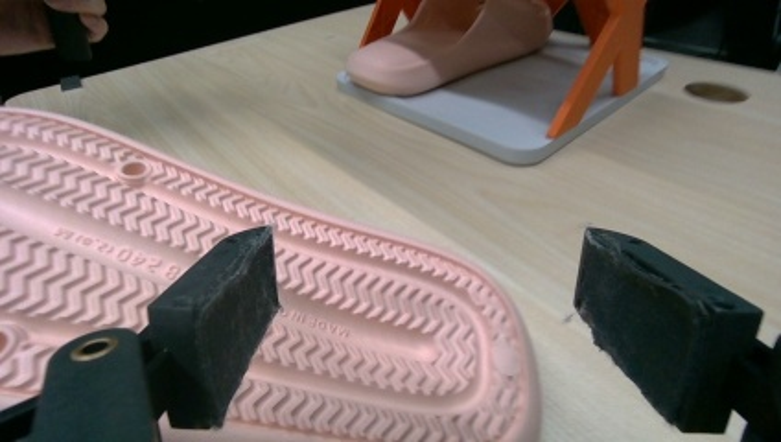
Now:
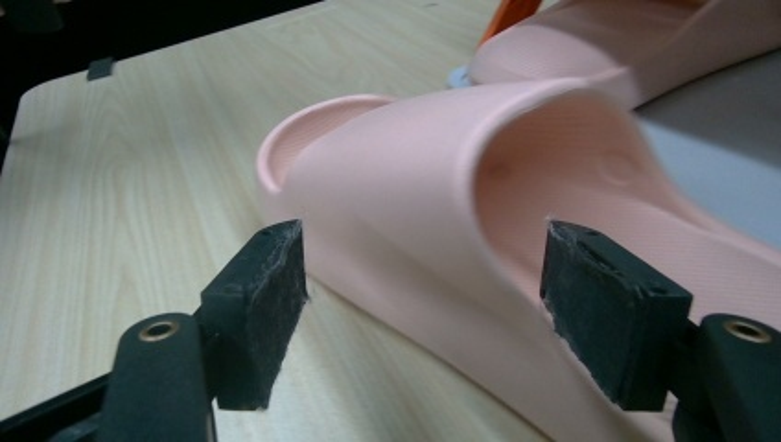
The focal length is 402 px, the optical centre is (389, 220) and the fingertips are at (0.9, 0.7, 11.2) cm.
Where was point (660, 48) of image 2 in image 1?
[447, 51]
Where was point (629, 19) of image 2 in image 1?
[437, 38]
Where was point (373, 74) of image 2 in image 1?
[289, 79]
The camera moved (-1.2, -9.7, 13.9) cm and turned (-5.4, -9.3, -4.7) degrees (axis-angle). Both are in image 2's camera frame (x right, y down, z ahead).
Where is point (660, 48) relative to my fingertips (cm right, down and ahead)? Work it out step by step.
Same point in image 1: (447, 51)
Lens distortion: small
With the camera's turn undone = (447, 51) rotated by (5.4, 9.3, 4.7) degrees = (537, 5)
Parallax in x = 537 - 660 = -123 px
Pixels from centre = 537 - 389 = 148 px
Depth = (focal length * move right - pixels from centre * move ahead) / parallax = (402 * (-1.2) - 148 * 13.9) / (-123) = (-482.4 - 2057.2) / (-123) = -2539.6 / (-123) = 20.6 cm
Right of the camera ≈ 14.0 cm
Down from the camera ≈ -9.0 cm
Offset = (right, down, depth) - fingertips = (14.0, -9.0, 20.6) - (0.9, 0.7, 11.2) = (13.1, -9.7, 9.4) cm
Is that point where the fingertips would close? no
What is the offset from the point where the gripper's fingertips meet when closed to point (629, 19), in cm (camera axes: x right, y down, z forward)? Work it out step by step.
Same point in image 1: (437, 38)
Lens distortion: small
With the camera's turn undone = (437, 38) rotated by (5.4, 9.3, 4.7) degrees = (527, -10)
Parallax in x = 527 - 629 = -102 px
Pixels from centre = 527 - 389 = 138 px
Depth = (focal length * move right - pixels from centre * move ahead) / parallax = (402 * (-1.2) - 138 * 13.9) / (-102) = (-482.4 - 1918.2) / (-102) = -2400.6 / (-102) = 23.5 cm
Right of the camera ≈ 14.2 cm
Down from the camera ≈ -11.9 cm
Offset = (right, down, depth) - fingertips = (14.2, -11.9, 23.5) - (0.9, 0.7, 11.2) = (13.3, -12.6, 12.3) cm
Is that point where the fingertips would close? no
